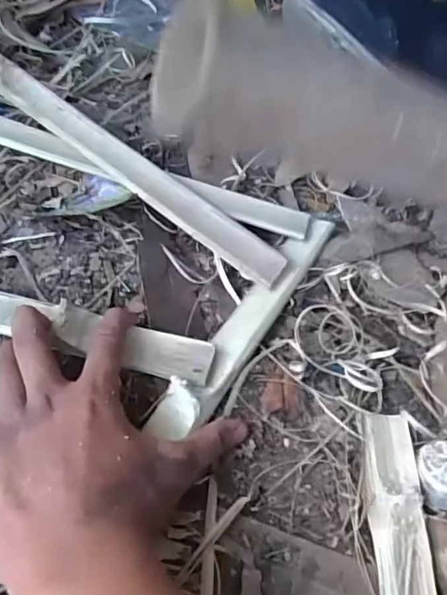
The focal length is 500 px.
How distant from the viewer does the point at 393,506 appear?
281 millimetres

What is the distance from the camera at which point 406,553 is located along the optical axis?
0.888ft

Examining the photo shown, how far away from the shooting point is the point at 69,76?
17.92 inches

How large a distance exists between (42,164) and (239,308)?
21.1 centimetres

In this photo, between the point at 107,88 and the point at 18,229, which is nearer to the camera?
the point at 18,229

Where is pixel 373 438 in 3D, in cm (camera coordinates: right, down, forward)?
(9.0, 8.4, 31.2)

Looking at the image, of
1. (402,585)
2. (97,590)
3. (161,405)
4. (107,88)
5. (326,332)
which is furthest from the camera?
(107,88)

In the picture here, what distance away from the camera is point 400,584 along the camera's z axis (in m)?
0.262

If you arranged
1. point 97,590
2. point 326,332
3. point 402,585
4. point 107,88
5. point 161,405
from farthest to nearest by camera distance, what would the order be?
point 107,88 → point 326,332 → point 161,405 → point 402,585 → point 97,590

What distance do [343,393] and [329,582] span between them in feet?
0.351

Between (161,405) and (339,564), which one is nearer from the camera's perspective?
(339,564)

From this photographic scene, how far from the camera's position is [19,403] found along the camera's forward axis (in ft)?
0.864

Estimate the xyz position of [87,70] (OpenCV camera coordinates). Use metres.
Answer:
(-0.138, -0.231, 0.490)

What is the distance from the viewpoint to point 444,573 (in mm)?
273

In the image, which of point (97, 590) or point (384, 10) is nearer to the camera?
point (97, 590)

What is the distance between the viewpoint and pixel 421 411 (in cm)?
33.4

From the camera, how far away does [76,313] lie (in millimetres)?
322

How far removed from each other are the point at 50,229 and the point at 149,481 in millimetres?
219

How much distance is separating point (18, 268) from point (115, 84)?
0.229 metres

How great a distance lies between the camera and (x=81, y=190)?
0.409 meters

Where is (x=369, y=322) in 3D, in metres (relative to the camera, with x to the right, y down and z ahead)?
(0.104, 0.017, 0.365)

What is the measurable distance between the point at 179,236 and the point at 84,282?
0.083 m

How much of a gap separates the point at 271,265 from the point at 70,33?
373 mm
